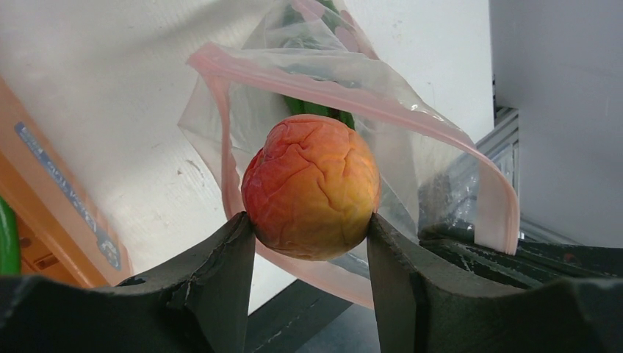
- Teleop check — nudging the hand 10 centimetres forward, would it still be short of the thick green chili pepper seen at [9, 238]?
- no
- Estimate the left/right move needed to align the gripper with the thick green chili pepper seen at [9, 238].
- left 24.3 centimetres
